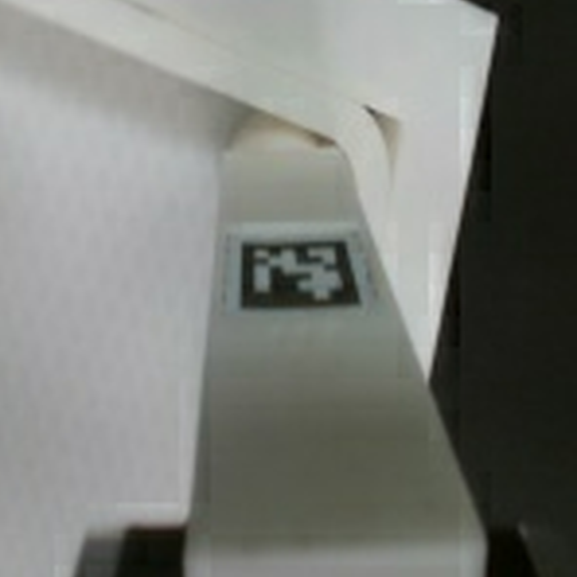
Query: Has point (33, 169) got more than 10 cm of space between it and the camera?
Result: Yes.
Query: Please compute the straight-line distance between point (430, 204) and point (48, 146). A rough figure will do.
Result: 11 cm.
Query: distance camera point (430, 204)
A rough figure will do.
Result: 17 cm.
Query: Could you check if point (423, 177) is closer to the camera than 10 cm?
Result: No.
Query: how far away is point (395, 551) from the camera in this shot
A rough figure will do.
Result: 7 cm.
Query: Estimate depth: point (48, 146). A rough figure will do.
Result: 18 cm.
